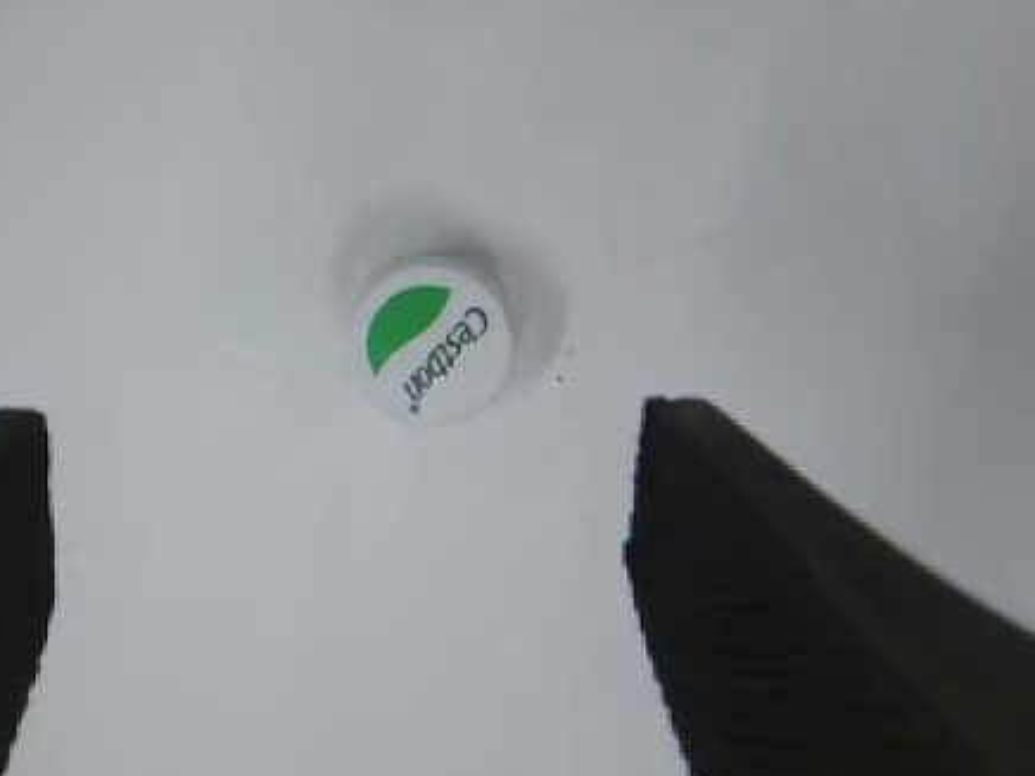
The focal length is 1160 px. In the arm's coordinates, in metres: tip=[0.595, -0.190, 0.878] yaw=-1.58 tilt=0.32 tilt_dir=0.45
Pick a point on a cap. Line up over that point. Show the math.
Cap: at (430, 345)
Going straight down, the gripper lands at: (405, 325)
Offset right in the image: about 0.005 m
Offset up in the image: about -0.004 m
Image right, in the arm's axes = (cos(yaw), sin(yaw)) = (cos(-1.58), sin(-1.58)) = (-0.009, -1.000)
Image up, in the arm's axes = (-sin(yaw), cos(yaw)) = (1.000, -0.009)
Move = offset right * image right + offset up * image up = 0.005 * (-0.009, -1.000) + (-0.004) * (1.000, -0.009) = (-0.004, -0.005) m
Goal = tip + move = (0.595, -0.190) + (-0.004, -0.005) = (0.591, -0.195) m
Distance to move = sqrt((-0.004)^2 + (-0.005)^2) = 0.006 m
Lined up already (within 0.02 m)? 0.006 < 0.02, so yes
